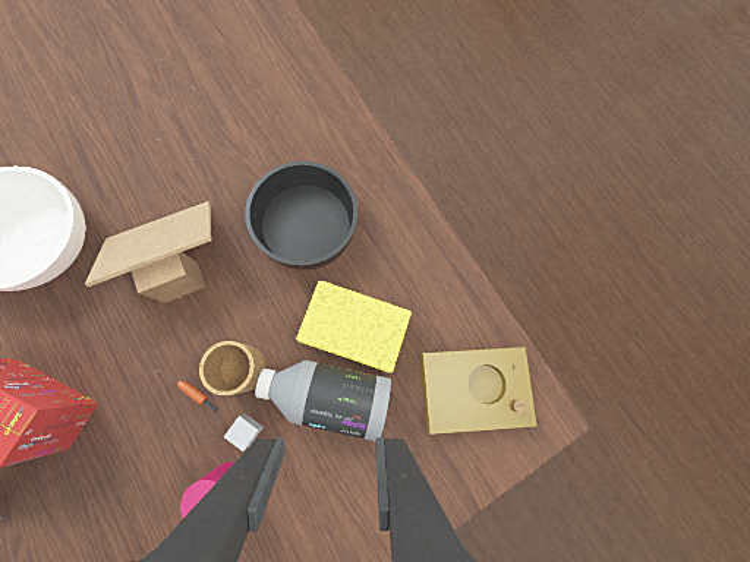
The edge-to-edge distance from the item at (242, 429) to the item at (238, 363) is 2.3 centimetres.
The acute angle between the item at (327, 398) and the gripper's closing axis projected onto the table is 12 deg.
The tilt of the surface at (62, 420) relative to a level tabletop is 90 deg.
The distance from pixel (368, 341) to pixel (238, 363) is 15.1 centimetres.
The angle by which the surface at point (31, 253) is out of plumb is 90 deg.
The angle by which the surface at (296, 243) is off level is 0 deg.
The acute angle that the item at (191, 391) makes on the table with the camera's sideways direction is 34 deg.
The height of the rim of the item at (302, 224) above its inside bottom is 4.1 centimetres.
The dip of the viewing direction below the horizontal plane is 76 deg.
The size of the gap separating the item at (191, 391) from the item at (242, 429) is 2.6 centimetres.
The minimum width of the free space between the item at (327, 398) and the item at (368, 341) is 0.6 centimetres.
